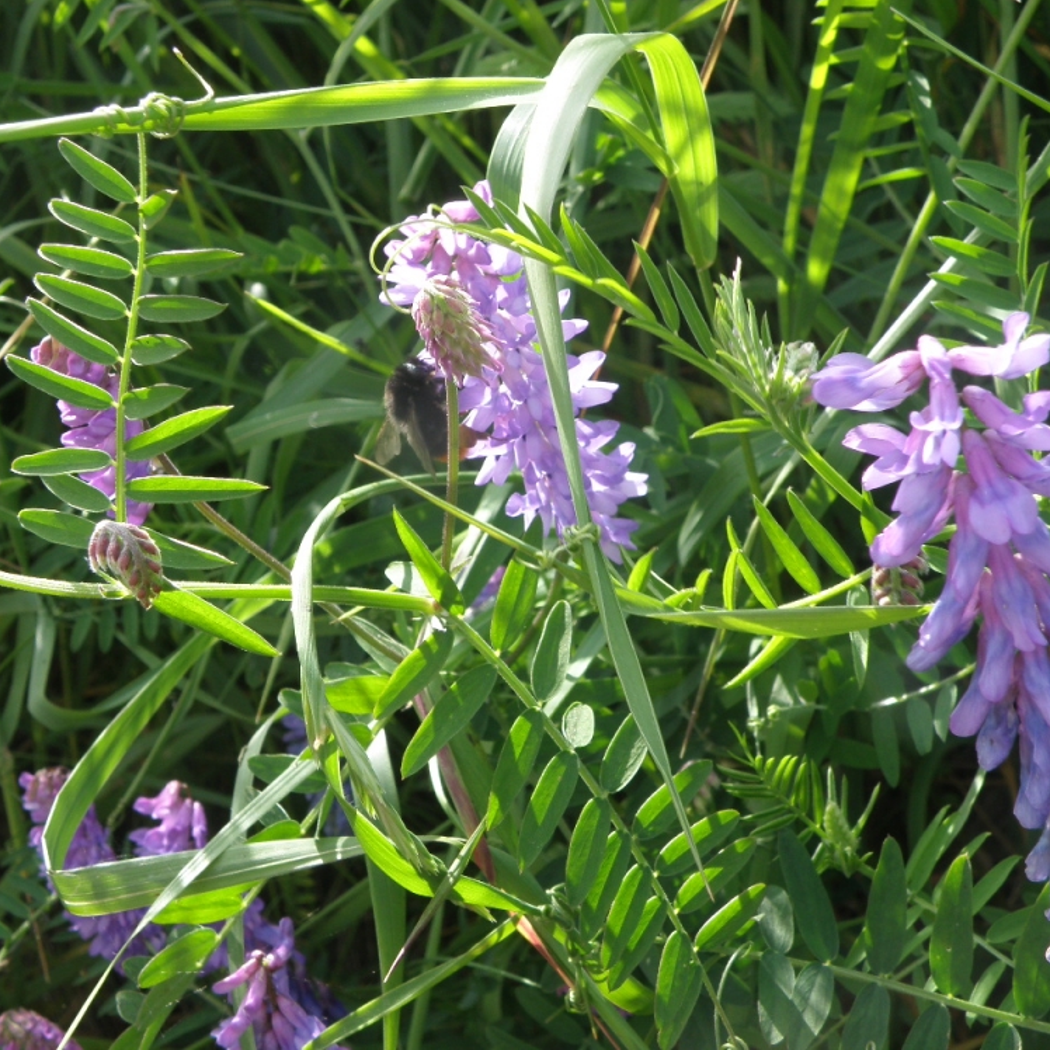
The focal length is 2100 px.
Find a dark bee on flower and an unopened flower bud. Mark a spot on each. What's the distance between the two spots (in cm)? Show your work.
Dark bee on flower: at (419, 414), depth ≈ 23.4 cm
Unopened flower bud: at (454, 329), depth ≈ 19.3 cm
Difference in the image plane ≈ 0.9 cm
Depth difference = 23.4 - 19.3 = 4.1 cm
Total distance = √(difference in the image plane² + depth difference²) = √(0.9² + 4.1²) = 4.2 cm
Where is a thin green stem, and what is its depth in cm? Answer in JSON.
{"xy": [131, 331], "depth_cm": 20.1}
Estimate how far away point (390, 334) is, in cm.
30.1
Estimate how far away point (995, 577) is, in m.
0.17
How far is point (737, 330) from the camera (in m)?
0.18
